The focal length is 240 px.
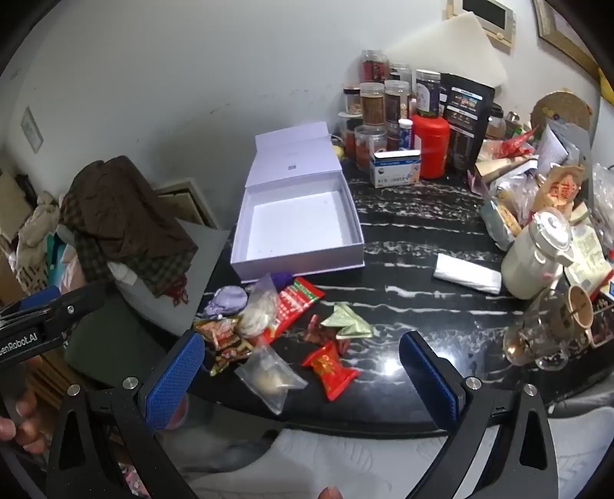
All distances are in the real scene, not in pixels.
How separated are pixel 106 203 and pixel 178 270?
406mm

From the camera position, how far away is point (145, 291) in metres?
0.79

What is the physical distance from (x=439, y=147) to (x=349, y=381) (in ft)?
1.71

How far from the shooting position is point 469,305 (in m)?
0.31

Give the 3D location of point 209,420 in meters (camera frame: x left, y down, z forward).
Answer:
(0.450, 0.763, 0.891)

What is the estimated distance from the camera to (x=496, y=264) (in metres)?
0.34

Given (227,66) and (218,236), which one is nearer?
(227,66)

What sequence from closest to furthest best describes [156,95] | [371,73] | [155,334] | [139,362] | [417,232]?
[417,232] → [371,73] → [156,95] → [139,362] → [155,334]

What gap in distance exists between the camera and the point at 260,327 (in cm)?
33.7

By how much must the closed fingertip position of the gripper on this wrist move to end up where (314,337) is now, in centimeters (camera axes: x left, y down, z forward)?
(-1.6, 7.5, 20.5)

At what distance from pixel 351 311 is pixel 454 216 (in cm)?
31.9

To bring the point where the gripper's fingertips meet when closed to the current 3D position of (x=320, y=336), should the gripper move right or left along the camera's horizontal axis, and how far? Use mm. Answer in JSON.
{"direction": "right", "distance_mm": 25}

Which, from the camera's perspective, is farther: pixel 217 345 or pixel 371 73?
pixel 371 73

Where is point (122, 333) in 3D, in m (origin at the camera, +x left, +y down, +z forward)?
(0.807, 0.320, 0.798)

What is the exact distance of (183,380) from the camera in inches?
3.40

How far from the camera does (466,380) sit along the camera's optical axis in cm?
6.2

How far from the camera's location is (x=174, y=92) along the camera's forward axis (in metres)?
0.60

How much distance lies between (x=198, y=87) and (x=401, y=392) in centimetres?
98.0

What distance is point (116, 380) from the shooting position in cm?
73.3

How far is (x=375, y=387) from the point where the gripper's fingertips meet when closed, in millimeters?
220

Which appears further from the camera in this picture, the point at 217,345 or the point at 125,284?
the point at 125,284

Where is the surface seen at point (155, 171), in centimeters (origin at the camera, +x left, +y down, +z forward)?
(71.1, -43.7, 92.5)

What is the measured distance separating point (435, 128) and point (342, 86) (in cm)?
32.6

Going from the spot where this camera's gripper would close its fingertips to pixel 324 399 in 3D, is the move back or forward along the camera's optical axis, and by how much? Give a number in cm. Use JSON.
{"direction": "forward", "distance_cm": 15.1}

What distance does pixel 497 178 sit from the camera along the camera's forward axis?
395 millimetres

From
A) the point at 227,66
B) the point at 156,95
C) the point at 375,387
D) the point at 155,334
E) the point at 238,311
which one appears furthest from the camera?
the point at 155,334

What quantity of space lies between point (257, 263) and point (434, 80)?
1.774 feet
